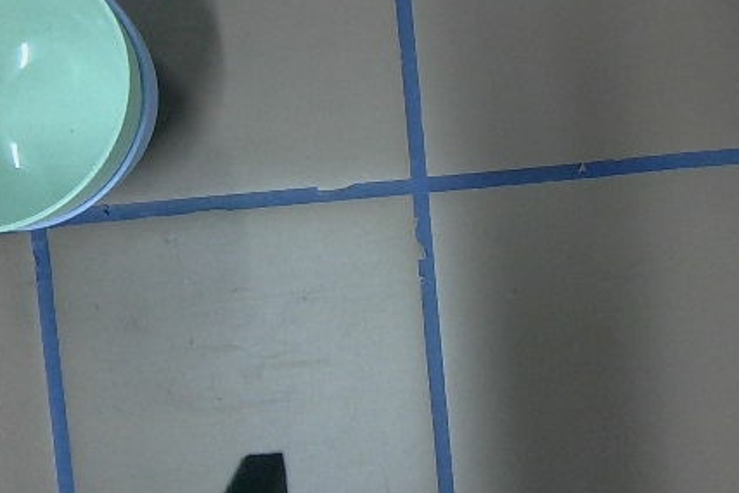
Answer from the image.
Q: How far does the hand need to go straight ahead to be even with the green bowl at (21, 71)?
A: Only counting the approach direction, the green bowl at (21, 71) is forward of the fingertip plane by 335 mm.
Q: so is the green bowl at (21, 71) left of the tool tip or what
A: yes
